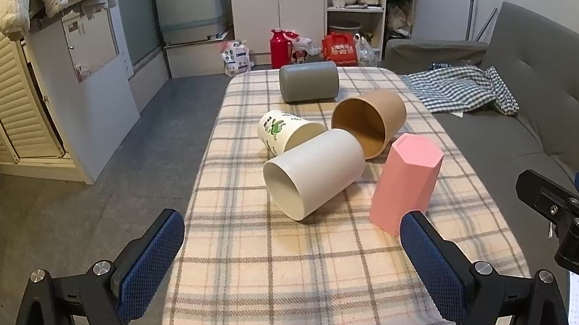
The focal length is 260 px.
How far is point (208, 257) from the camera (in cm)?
24.3
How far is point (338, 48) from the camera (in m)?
1.84
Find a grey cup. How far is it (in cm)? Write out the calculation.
Position in the image: (309, 81)
Endpoints: (279, 85), (338, 80)
Apparent span = √((338 − 279)² + (85 − 80)²) = 59 px
Actual span ≈ 10.7 cm
Distance from the camera = focal length × actual span / apparent span = 260 × 10.7 / 59 = 47.2 cm
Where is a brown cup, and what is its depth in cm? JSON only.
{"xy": [370, 120], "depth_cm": 40.5}
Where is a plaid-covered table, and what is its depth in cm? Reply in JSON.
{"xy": [301, 272], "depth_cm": 23.1}
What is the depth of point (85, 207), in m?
0.90
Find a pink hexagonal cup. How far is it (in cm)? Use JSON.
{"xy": [406, 189], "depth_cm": 22.7}
